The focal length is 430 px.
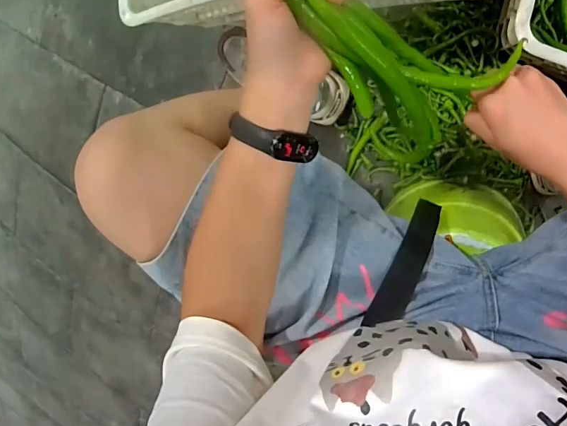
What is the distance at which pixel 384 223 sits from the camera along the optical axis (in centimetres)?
45.8

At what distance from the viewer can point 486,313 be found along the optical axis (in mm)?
362

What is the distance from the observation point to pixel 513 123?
0.28m

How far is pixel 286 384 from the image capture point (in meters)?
0.31

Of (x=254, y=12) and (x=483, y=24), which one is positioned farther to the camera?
(x=483, y=24)

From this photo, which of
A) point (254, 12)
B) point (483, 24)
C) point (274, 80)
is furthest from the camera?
point (483, 24)

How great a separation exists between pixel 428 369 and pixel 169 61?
798 millimetres

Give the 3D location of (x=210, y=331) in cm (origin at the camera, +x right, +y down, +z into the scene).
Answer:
(-5.8, 8.8, 31.9)

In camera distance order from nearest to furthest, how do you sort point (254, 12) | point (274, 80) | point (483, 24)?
point (254, 12) → point (274, 80) → point (483, 24)

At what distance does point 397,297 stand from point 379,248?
0.183ft

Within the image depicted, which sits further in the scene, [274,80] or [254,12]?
[274,80]

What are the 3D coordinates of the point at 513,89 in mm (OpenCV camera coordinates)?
(167, -94, 278)

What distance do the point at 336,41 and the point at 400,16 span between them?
46.2 cm

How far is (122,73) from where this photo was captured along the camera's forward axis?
3.001 ft

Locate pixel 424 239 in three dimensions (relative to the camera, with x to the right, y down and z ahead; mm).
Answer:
(152, 30, 451)

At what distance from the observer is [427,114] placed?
0.31 meters

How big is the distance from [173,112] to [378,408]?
0.33 m

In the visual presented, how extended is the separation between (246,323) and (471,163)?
0.48 meters

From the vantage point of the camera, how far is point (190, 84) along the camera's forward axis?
2.747 ft

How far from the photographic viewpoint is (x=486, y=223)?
54.3 cm

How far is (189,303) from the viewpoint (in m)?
0.35

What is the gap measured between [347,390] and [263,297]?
0.11m

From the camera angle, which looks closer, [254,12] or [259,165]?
[254,12]
